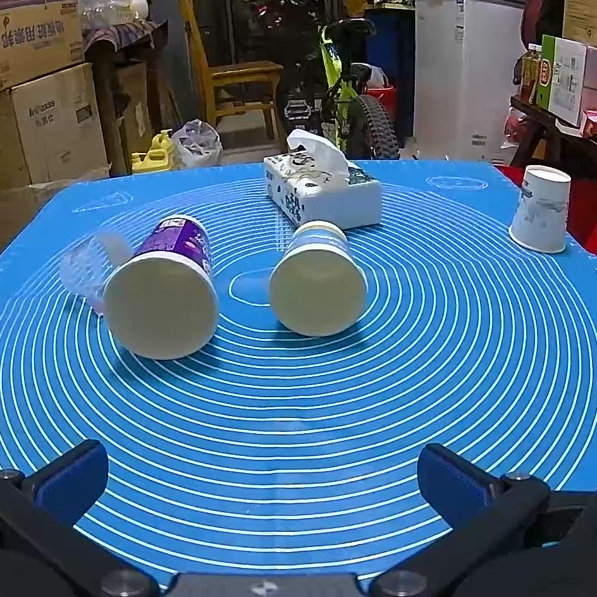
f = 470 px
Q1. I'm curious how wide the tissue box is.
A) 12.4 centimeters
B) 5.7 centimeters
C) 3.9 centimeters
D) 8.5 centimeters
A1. D) 8.5 centimeters

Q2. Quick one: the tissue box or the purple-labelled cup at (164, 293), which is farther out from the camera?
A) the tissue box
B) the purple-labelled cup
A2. A) the tissue box

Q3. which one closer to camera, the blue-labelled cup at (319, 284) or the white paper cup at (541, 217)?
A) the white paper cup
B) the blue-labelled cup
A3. B) the blue-labelled cup

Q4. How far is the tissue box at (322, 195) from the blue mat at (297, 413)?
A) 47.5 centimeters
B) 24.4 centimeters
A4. B) 24.4 centimeters

